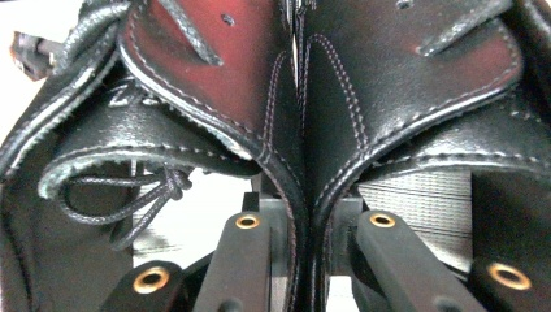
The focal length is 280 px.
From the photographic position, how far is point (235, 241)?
67mm
